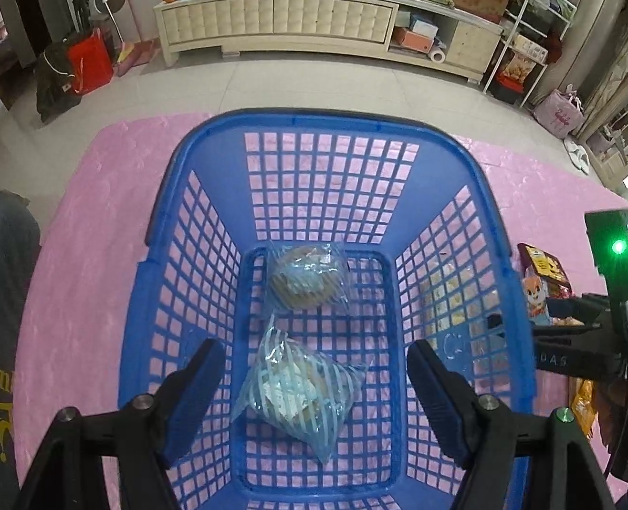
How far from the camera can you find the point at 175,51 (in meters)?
1.10

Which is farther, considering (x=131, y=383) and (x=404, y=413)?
(x=404, y=413)

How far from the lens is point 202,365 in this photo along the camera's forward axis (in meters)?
0.09

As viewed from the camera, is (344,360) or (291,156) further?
(344,360)

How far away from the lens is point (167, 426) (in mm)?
61

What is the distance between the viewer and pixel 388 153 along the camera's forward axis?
178 millimetres

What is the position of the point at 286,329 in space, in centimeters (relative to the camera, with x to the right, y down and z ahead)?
(-2.2, 6.0, 22.9)

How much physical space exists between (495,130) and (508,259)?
1.40 m

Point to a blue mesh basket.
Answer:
(195, 248)

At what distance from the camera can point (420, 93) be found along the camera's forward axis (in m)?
1.15

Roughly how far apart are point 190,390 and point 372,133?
0.16 meters

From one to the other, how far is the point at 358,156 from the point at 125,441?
0.19 meters

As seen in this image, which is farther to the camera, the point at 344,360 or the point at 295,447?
the point at 344,360

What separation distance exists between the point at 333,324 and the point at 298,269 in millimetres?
54

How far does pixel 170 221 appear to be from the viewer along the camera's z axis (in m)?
0.12

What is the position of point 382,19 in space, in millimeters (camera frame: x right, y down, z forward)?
(321, -1108, 1013)

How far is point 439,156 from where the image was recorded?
6.58 inches

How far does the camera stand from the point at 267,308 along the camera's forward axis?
0.773ft
